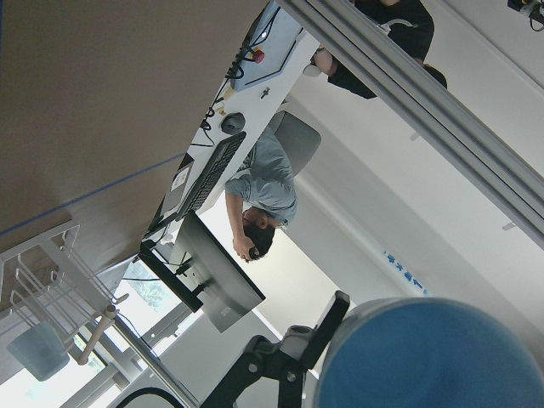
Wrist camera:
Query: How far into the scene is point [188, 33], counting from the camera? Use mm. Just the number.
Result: 528
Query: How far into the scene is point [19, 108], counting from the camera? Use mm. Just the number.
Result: 406
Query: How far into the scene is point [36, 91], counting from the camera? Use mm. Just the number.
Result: 406
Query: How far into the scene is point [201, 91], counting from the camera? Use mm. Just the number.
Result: 682
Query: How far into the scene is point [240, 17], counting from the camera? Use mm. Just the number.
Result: 596
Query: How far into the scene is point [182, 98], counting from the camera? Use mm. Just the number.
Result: 649
